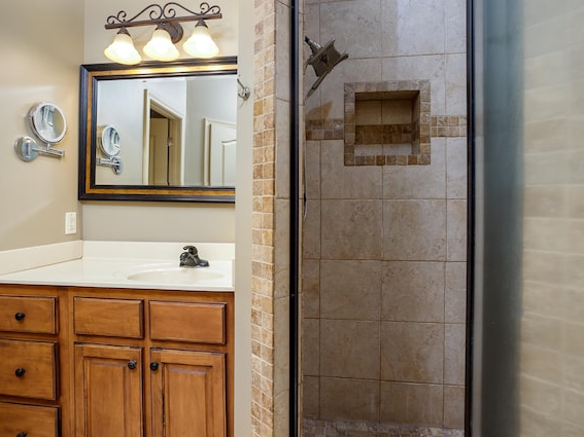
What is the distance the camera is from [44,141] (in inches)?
63.5

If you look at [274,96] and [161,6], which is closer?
[274,96]

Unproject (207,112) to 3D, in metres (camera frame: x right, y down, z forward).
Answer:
(-0.47, -0.59, 1.79)

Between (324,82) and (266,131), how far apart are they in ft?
3.24

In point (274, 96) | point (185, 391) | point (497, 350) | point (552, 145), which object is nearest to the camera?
point (552, 145)

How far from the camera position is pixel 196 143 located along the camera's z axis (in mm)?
1795

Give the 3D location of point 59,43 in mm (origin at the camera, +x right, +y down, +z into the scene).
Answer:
(-1271, -955, 1718)

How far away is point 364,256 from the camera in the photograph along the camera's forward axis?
1.87 metres

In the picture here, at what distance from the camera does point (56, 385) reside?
4.44ft

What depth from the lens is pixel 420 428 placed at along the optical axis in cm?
183

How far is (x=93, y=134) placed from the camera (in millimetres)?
1861

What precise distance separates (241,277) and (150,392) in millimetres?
688

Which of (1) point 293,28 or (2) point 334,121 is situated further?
(2) point 334,121

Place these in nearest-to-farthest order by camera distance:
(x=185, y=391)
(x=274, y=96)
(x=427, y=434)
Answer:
(x=274, y=96) → (x=185, y=391) → (x=427, y=434)

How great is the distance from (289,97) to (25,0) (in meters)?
1.56

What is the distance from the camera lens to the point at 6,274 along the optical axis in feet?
4.70

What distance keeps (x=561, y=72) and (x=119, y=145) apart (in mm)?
1957

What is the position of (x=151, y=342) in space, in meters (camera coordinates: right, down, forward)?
(-0.59, 0.52, 1.34)

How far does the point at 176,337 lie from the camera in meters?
1.32

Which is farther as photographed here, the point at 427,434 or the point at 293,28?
the point at 427,434

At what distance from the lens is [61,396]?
1367 millimetres

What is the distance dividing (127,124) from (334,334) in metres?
1.71

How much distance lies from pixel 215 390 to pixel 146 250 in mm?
915
